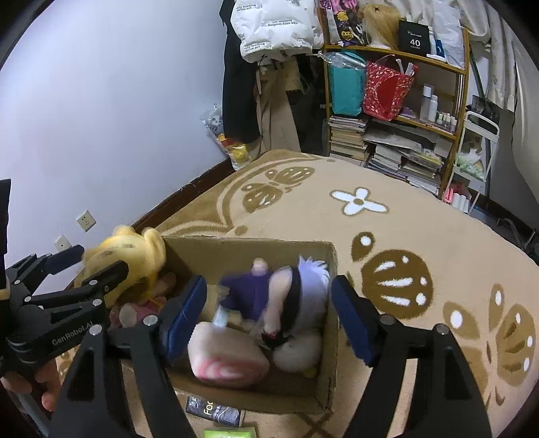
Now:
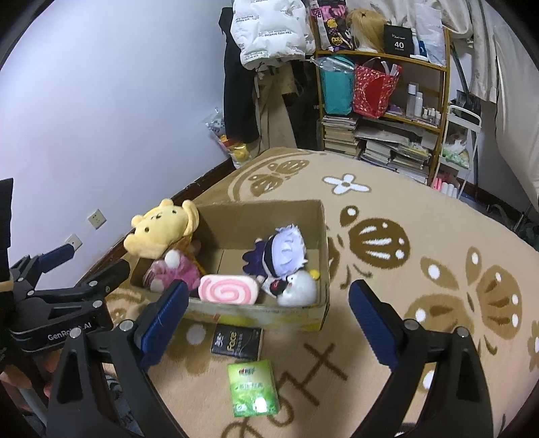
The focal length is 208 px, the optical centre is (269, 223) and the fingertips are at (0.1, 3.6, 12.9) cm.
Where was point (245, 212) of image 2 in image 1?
[227, 249]
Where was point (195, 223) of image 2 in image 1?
[160, 260]
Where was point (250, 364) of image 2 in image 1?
[230, 432]
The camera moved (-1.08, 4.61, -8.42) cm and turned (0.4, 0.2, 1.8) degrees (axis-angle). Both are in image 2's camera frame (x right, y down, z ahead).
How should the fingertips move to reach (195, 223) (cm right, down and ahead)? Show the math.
Match in image 1: (160, 260)
Lens distortion: too large to triangulate
Depth ~ 27.9 cm
Right of the camera ~ -10.3 cm
Down from the camera ~ -0.1 cm
From the fingertips = (right, down, depth) - fingertips = (-10.3, -0.1, 27.9) - (0.1, 3.6, 12.9) = (-10.4, -3.7, 15.0) cm
Between the fingers? no
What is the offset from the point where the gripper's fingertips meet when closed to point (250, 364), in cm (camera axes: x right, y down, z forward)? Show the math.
Match in image 1: (230, 432)
Lens distortion: too large to triangulate
Depth ~ 20.7 cm
Right of the camera ~ -2.2 cm
Down from the camera ~ 16.8 cm
From the fingertips = (right, down, depth) - fingertips = (-2.2, 16.8, 20.7) - (0.1, 3.6, 12.9) = (-2.3, 13.2, 7.8) cm
Between the fingers? no
